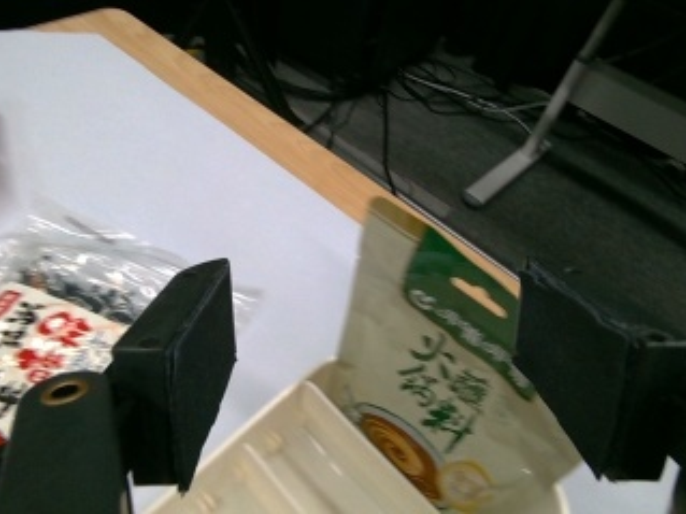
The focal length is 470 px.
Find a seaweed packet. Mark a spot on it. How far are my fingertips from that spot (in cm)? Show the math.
Where the fingertips would meet: at (371, 283), depth ≈ 11.2 cm
Seaweed packet: at (429, 388), depth ≈ 22.8 cm
Ahead = object depth − fingertip depth = 22.8 − 11.2 = 11.6 cm
Right of the fingertips ≈ 3.7 cm
Down from the fingertips ≈ 5.8 cm
Straight-line distance = √(ahead² + right² + down²) = √(11.6² + 3.7² + 5.8²) = 13.5 cm
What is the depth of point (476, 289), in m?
0.19
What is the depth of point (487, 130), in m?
1.81
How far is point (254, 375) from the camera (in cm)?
32.4
